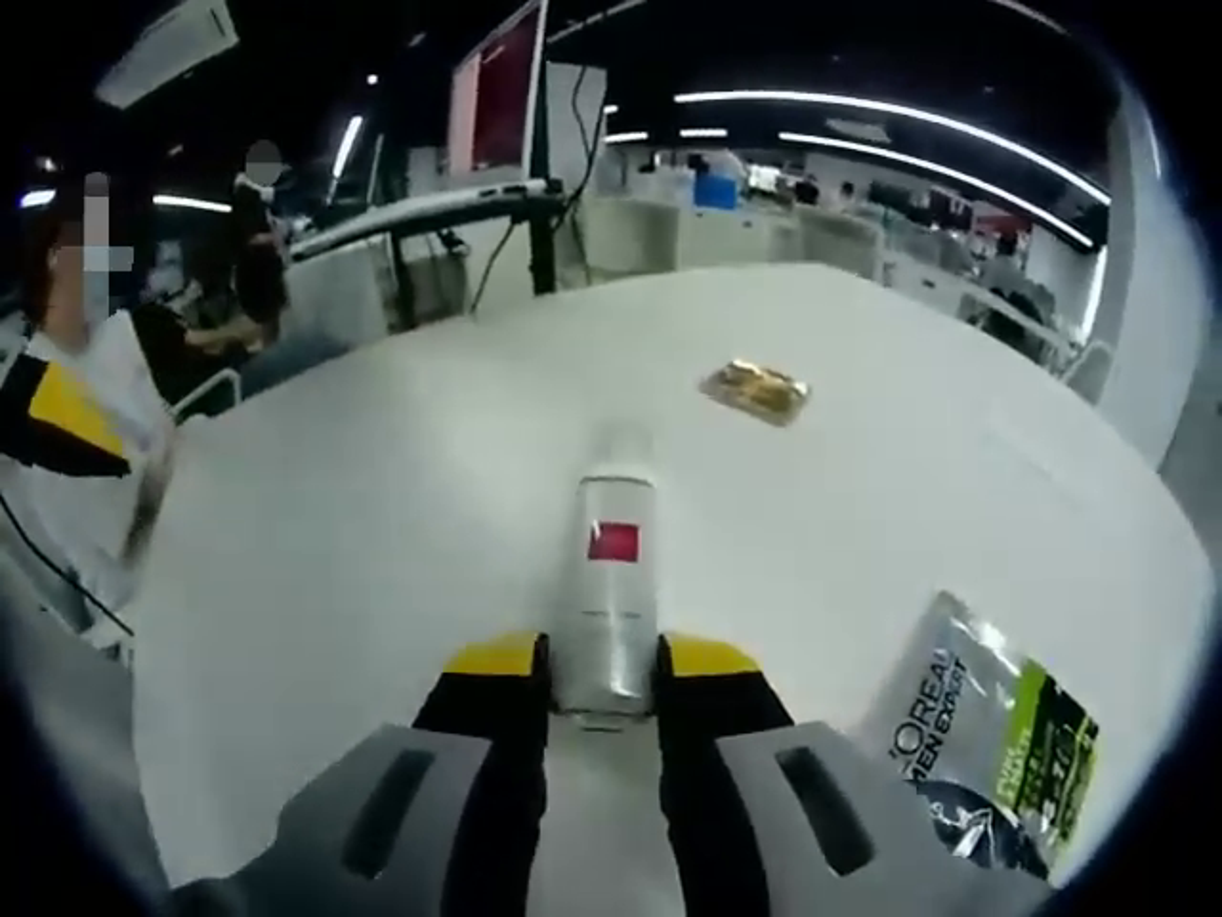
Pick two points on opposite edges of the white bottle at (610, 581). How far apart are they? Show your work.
Physical span ≈ 2.9 cm
Endpoints: (566, 581), (655, 581)
Apparent span = 655 − 566 = 89 px
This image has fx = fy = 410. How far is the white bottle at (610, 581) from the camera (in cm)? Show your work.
Distance from the camera = focal length × physical span / apparent span = 410 × 2.9 / 89 = 13.4 cm
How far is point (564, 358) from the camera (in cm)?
29.8
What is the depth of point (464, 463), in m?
0.200
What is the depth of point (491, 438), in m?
0.217
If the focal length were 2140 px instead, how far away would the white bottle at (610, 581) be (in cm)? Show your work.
Distance from the camera = focal length × physical span / apparent span = 2140 × 2.9 / 89 = 69.7 cm
